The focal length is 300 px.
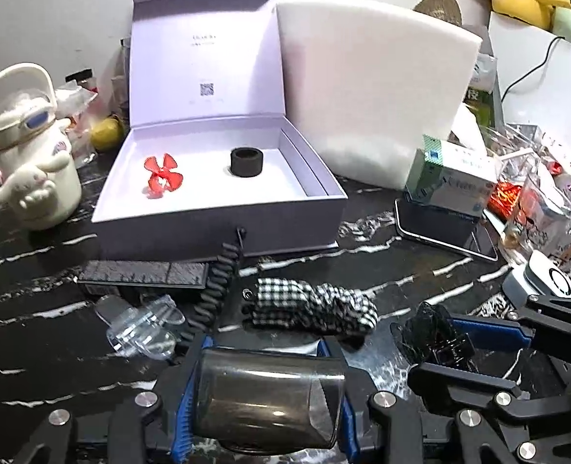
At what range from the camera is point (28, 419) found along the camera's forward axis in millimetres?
122

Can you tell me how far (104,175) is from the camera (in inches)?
14.84

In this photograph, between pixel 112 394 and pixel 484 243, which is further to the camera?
pixel 484 243

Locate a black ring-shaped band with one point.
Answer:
(246, 162)

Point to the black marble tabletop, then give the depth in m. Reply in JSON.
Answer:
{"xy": [44, 374], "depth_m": 0.155}

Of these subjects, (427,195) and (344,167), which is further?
(344,167)

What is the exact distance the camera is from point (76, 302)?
211 millimetres

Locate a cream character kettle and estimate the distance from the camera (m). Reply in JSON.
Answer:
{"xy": [34, 164], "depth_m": 0.217}

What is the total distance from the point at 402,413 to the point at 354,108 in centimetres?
37.0

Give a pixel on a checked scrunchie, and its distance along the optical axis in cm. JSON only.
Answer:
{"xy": [312, 308], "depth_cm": 20.8}

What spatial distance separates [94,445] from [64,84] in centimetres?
67.9

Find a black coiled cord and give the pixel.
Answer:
[219, 286]

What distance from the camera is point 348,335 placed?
0.220 meters

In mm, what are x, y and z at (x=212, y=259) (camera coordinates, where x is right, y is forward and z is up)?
(-67, 266, -25)

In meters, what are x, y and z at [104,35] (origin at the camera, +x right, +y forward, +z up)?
(-0.351, 0.429, 0.416)

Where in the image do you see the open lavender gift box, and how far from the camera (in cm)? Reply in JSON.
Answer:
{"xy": [215, 223], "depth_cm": 24.3}

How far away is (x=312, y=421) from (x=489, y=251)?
353 mm

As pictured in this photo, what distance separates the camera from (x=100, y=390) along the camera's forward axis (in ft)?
0.522

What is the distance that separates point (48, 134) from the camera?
0.754ft

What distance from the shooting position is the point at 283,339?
213mm

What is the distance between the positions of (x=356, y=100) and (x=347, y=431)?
0.374 m

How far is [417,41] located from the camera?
0.273m

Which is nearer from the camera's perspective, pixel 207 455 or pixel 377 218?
pixel 207 455
